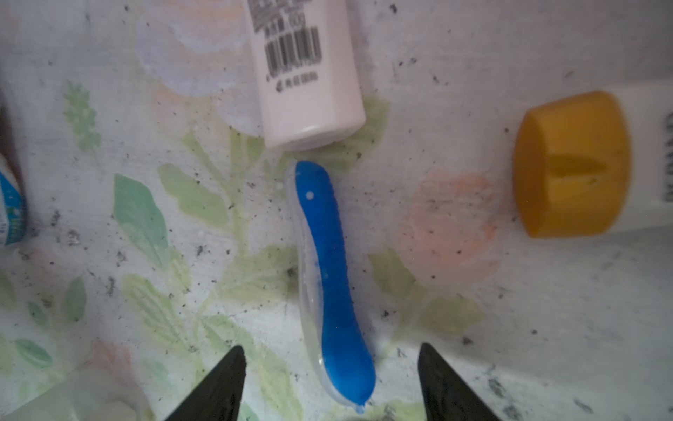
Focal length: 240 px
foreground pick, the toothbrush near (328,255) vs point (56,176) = The toothbrush near (328,255).
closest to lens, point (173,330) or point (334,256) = Point (334,256).
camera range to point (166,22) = 4.4 inches.
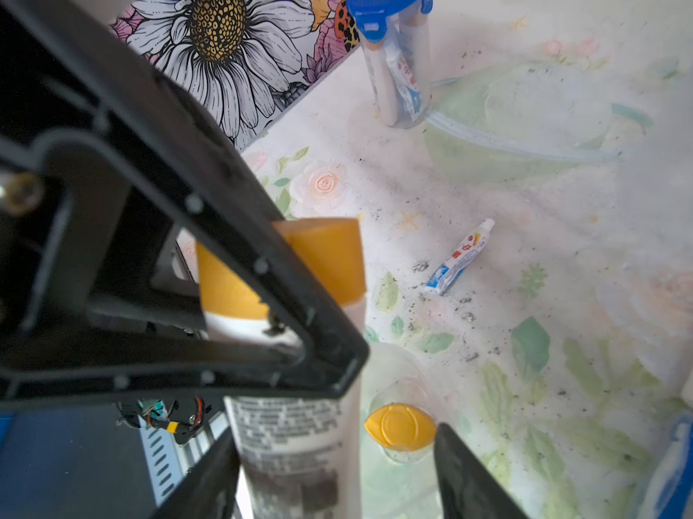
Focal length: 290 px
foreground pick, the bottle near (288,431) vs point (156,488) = The bottle near (288,431).
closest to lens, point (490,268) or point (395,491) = Point (395,491).
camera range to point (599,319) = 10.1 inches.
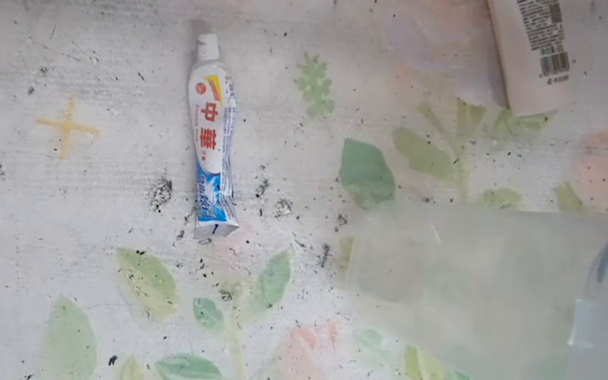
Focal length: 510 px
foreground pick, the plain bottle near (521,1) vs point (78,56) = Point (78,56).
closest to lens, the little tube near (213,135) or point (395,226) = The little tube near (213,135).
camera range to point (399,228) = 12.7 inches.
